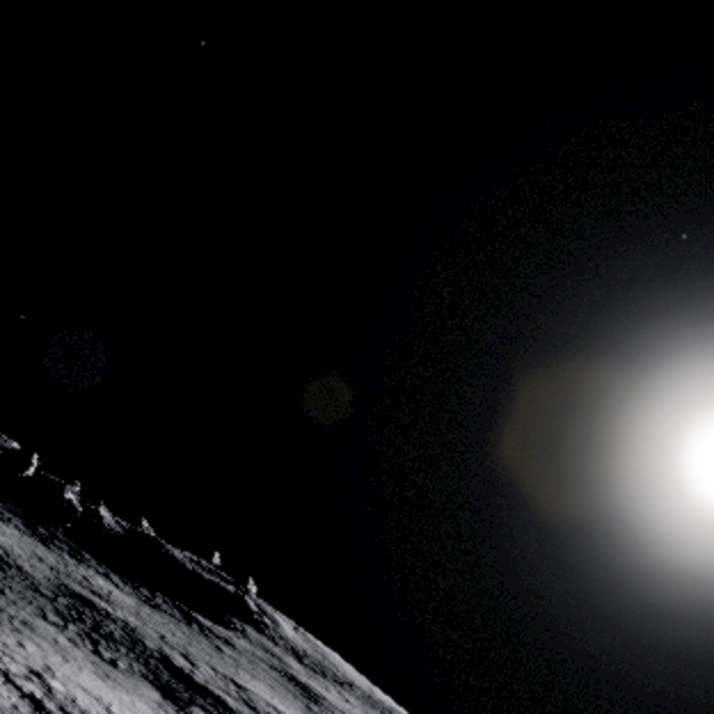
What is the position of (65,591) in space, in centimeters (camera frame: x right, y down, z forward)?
(-1511, 1230, 3501)

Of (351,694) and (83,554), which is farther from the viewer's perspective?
(351,694)

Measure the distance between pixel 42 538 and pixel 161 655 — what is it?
19.2 meters

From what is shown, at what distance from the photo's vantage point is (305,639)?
7803 centimetres

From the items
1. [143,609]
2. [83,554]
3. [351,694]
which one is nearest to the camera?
[143,609]

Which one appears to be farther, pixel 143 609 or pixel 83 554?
pixel 83 554

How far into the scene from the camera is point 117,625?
1356 inches

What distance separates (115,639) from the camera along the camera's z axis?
103ft

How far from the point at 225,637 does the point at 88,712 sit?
36.9 m

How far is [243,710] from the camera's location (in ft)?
108

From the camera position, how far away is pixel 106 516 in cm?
6709

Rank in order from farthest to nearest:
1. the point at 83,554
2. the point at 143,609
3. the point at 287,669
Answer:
the point at 287,669 > the point at 83,554 > the point at 143,609

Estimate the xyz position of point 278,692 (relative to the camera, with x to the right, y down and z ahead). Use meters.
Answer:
(-5.11, 20.71, 43.62)

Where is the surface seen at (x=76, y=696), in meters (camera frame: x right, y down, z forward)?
(-8.02, 9.80, 19.30)

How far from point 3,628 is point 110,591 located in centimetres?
2120

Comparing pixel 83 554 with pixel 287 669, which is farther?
pixel 287 669

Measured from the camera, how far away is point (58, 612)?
3004 cm

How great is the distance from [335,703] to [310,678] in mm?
5975

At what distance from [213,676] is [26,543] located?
15160 millimetres

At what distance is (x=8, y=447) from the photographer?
68.3 meters

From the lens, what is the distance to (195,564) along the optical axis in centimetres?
7425

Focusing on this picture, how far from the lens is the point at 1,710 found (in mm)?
14127

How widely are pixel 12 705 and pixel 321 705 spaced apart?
37750 millimetres
